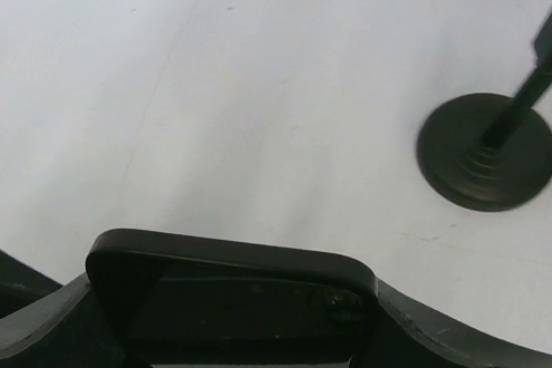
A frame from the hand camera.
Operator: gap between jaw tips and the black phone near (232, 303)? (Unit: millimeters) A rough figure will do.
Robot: 39 mm
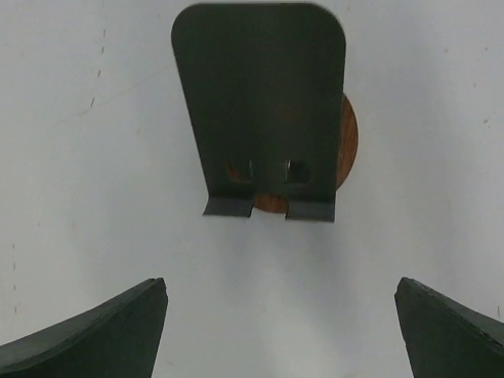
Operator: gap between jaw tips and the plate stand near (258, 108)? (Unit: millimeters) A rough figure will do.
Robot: 75 mm
